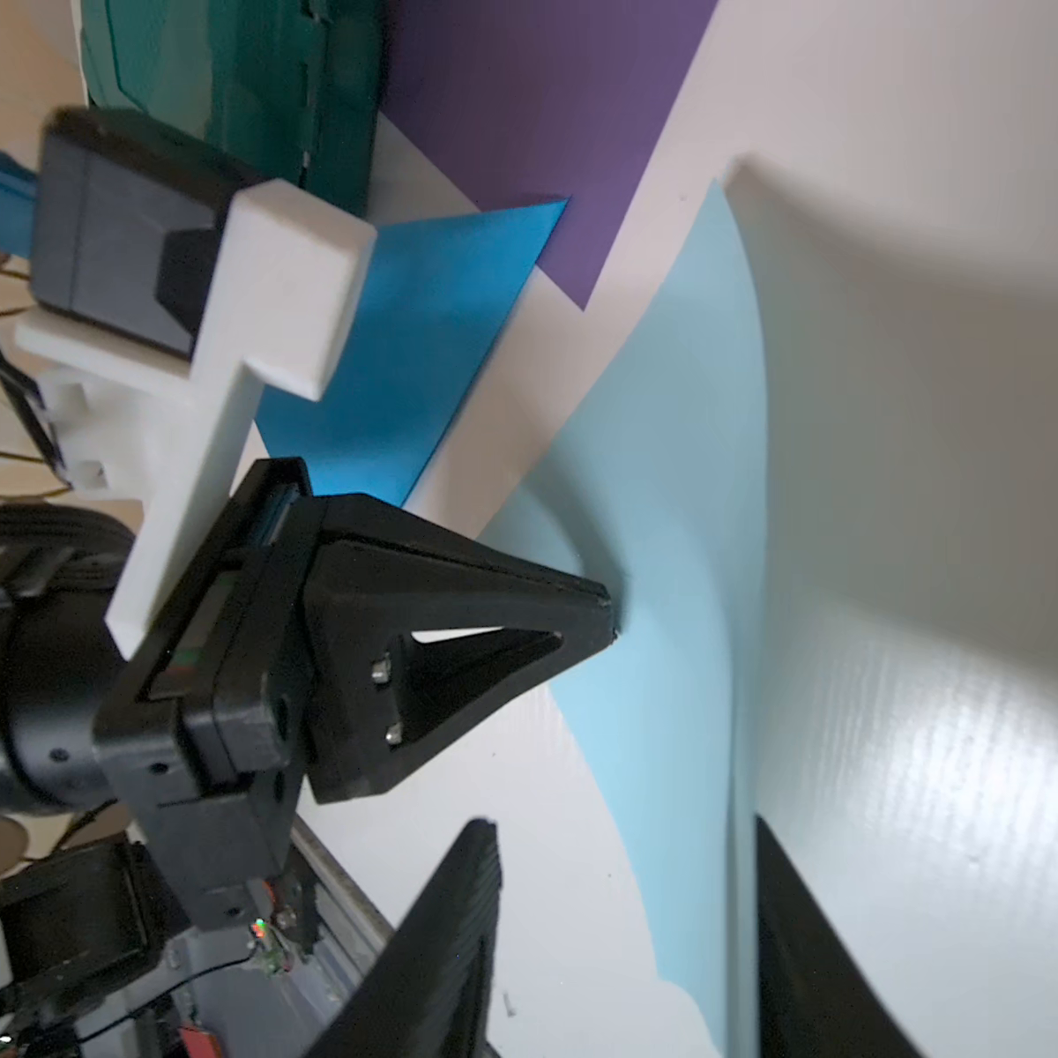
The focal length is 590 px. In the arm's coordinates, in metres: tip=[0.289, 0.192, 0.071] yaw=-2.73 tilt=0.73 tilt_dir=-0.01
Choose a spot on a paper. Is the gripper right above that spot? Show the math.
Paper: pixel (671, 459)
Going straight down, the gripper lands at: (767, 709)
Offset right in the image ≈ -0.029 m
Offset up in the image ≈ 0.054 m
Image right, in the arm's axes = (cos(yaw), sin(yaw)) = (cos(-2.73), sin(-2.73)) = (-0.916, -0.400)
Image up, in the arm's axes = (-sin(yaw), cos(yaw)) = (0.400, -0.916)
Move = offset right × image right + offset up × image up = -0.029 × (-0.916, -0.400) + 0.054 × (0.400, -0.916) = (0.048, -0.038) m
Goal = tip + move = (0.289, 0.192) + (0.048, -0.038) = (0.337, 0.154) m
Length of the move = √(0.048² + (-0.038)²) = 0.061 m
Lined up (within 0.02 m)? 0.061 ≥ 0.02, so no
